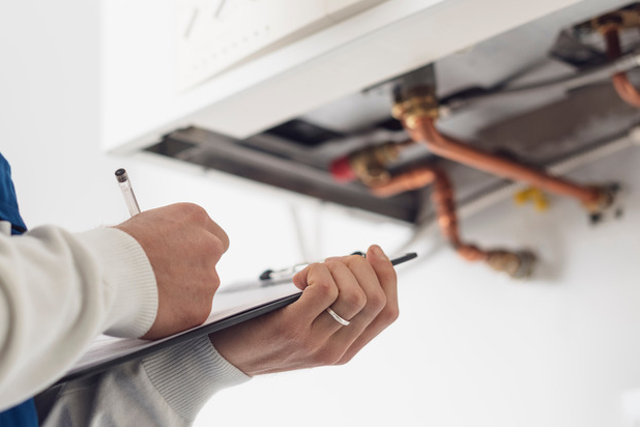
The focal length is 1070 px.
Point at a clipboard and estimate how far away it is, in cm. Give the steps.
Location: (219, 318)
Opposite edges: (57, 383), (414, 253)
Apparent size = √((414 - 57)² + (383 - 253)²) = 380 px
Actual size ≈ 29.8 cm
Depth = focal length · actual size / apparent size = 1070 · 29.8 / 380 = 83.9 cm
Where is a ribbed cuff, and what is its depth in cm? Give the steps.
Location: (191, 375)
Opposite edges: (149, 377), (249, 376)
Apparent size = √((249 - 149)² + (377 - 376)²) = 100 px
Actual size ≈ 8.8 cm
Depth = focal length · actual size / apparent size = 1070 · 8.8 / 100 = 94.2 cm
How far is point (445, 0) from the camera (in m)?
1.064
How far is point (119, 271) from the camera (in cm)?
77.1
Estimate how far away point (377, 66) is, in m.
1.189
